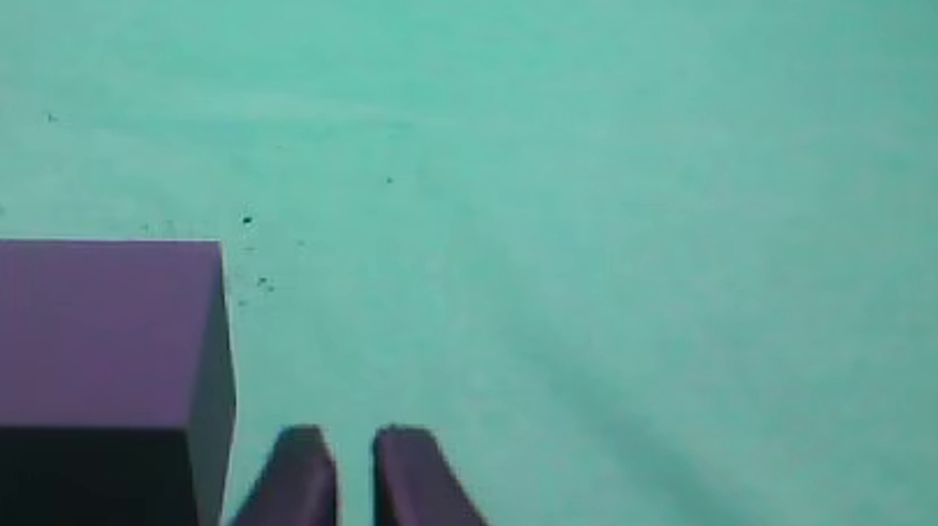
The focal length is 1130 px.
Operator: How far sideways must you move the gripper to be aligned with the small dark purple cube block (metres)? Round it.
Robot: left 0.05 m
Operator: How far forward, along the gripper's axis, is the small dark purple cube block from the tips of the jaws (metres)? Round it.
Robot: 0.08 m
